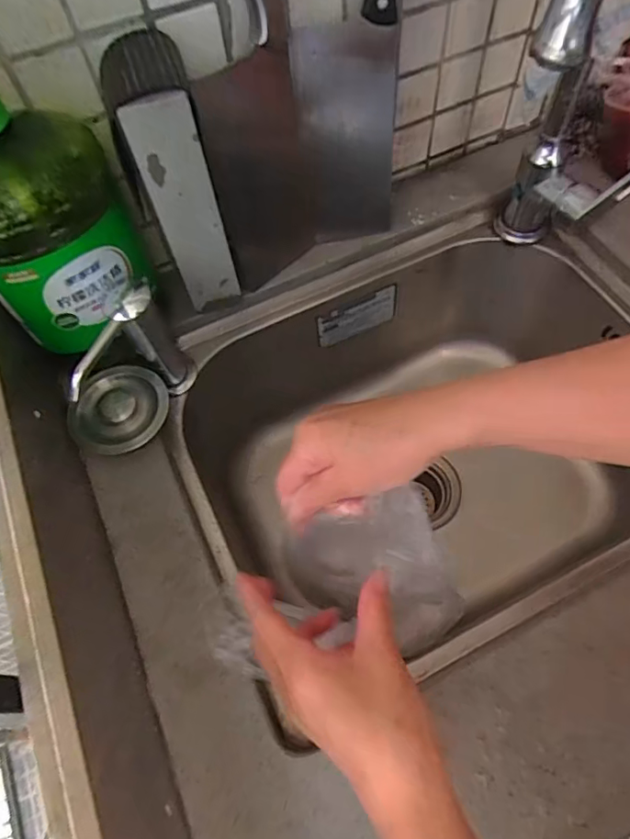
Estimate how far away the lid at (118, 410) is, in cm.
43.9
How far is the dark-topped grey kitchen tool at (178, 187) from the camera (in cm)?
42.0
